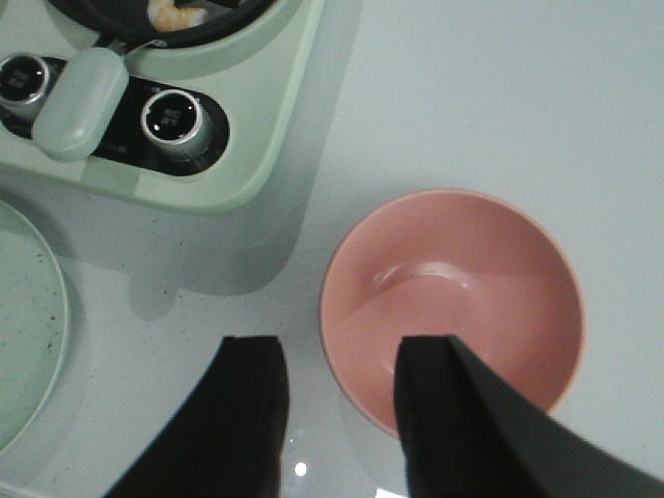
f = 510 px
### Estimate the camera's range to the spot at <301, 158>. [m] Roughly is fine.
0.35 meters

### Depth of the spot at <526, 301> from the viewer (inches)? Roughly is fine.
11 inches

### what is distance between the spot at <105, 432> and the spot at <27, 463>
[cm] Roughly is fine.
5 centimeters

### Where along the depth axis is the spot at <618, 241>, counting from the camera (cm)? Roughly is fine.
33 centimeters

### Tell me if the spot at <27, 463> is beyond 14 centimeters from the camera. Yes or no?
yes

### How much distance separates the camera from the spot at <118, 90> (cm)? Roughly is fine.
27 centimeters

